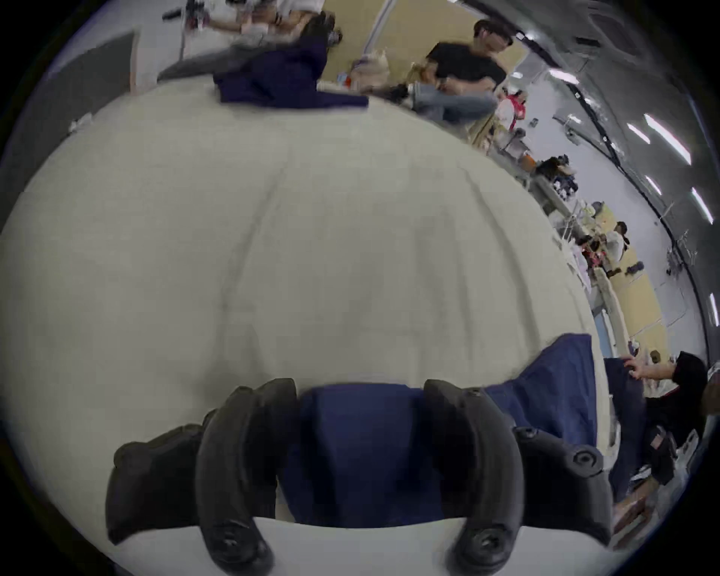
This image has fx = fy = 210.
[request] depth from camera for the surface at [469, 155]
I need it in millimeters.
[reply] ~484 millimeters
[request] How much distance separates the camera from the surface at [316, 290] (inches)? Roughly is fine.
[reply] ~5 inches
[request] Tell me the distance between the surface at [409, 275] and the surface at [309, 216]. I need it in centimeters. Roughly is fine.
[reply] ~9 centimeters
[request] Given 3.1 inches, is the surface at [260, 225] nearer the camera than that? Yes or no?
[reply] No
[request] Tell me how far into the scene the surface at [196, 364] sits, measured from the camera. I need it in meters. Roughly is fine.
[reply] ~0.08 meters
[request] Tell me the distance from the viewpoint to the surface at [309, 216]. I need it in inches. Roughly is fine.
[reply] ~6 inches
